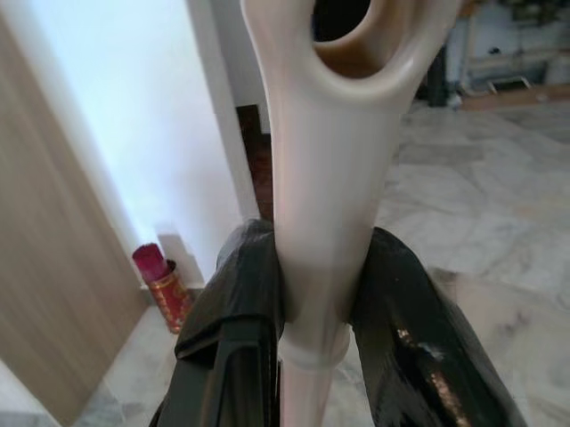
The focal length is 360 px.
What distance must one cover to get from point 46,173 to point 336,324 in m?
1.037

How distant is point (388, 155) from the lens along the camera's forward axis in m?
0.067

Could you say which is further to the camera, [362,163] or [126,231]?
[126,231]

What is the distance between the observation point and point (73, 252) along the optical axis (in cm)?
97.2

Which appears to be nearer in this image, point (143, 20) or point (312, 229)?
point (312, 229)

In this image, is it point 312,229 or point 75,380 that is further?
point 75,380

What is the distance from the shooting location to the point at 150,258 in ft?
3.270

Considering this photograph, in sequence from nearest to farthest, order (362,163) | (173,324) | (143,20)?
1. (362,163)
2. (143,20)
3. (173,324)

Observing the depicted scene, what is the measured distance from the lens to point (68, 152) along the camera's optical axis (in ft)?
3.221

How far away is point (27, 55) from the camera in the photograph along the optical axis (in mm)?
873

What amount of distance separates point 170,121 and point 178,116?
27 mm

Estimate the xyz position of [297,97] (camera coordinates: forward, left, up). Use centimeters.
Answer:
(5.8, -0.2, 1.8)

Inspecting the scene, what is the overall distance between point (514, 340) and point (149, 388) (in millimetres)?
968

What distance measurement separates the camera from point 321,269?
0.251ft

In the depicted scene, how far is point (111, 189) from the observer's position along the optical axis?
1.037 m

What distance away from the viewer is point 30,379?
33.07 inches

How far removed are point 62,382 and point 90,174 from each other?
0.545 m

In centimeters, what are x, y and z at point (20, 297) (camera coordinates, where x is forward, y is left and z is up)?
(83.0, 61.2, -20.0)

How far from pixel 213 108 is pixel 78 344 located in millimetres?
721

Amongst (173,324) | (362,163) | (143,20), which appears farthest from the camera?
(173,324)

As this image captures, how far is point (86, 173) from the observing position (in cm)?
102.3

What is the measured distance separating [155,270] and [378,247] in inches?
39.90

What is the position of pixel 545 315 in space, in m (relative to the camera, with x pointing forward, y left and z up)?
(0.969, -0.690, -0.281)
